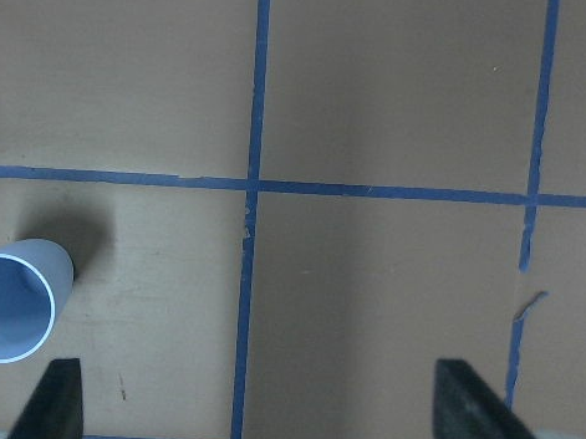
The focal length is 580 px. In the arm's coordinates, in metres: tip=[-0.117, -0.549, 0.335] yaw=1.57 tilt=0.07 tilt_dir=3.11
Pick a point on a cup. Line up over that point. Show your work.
Cup: at (4, 297)
Going straight down, the gripper lands at: (225, 215)
Gap right in the image ≈ -0.185 m
Gap up in the image ≈ -0.061 m
Image right, in the arm's axes = (cos(yaw), sin(yaw)) = (cos(1.57), sin(1.57)) = (0.001, 1.000)
Image up, in the arm's axes = (-sin(yaw), cos(yaw)) = (-1.000, 0.001)
Move = gap right · image right + gap up · image up = -0.185 · (0.001, 1.000) + (-0.061) · (-1.000, 0.001) = (0.061, -0.185) m
Goal = tip + move = (-0.117, -0.549) + (0.061, -0.185) = (-0.056, -0.734) m
Length of the move = √(0.061² + (-0.185)²) = 0.195 m
Lined up before moving (within 0.02 m)? 0.195 ≥ 0.02, so no
